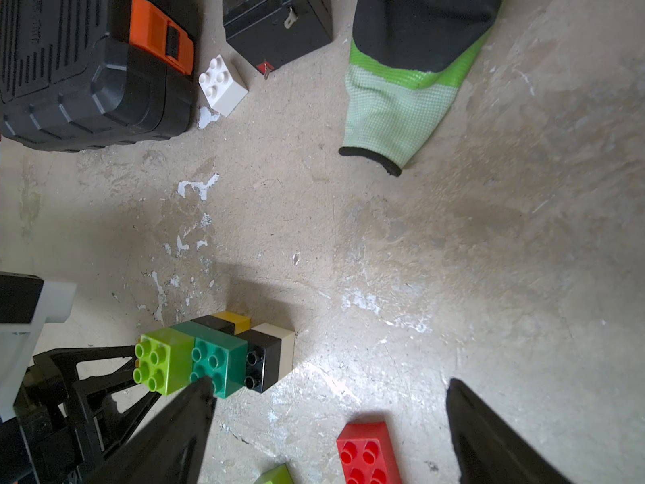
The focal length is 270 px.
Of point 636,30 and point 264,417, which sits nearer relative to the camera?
point 636,30

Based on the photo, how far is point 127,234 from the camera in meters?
0.33

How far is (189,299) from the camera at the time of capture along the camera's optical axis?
0.928 ft

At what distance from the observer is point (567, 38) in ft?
0.50

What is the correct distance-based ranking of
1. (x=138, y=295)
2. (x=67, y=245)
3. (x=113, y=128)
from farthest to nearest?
(x=67, y=245), (x=138, y=295), (x=113, y=128)

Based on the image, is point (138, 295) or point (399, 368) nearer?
point (399, 368)

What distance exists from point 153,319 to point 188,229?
4.28 inches

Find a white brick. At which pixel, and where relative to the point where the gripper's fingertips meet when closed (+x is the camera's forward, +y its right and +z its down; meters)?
[223, 83], offset (0.142, -0.088, -0.179)

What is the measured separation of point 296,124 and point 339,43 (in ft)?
0.21

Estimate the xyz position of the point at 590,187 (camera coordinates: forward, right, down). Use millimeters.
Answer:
(146, 145, -27)

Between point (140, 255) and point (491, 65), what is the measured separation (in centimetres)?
37.2

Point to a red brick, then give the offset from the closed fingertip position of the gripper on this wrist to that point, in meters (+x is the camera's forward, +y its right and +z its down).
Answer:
(367, 454), offset (0.083, 0.029, 0.079)

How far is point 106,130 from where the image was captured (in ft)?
0.85

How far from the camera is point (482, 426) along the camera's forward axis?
0.244 feet

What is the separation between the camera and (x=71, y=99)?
240 millimetres

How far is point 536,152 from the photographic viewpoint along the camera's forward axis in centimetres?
15.7

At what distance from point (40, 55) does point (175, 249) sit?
21.9 centimetres

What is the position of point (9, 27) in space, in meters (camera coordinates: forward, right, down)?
(0.308, -0.354, -0.226)

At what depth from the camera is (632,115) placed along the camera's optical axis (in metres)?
0.14
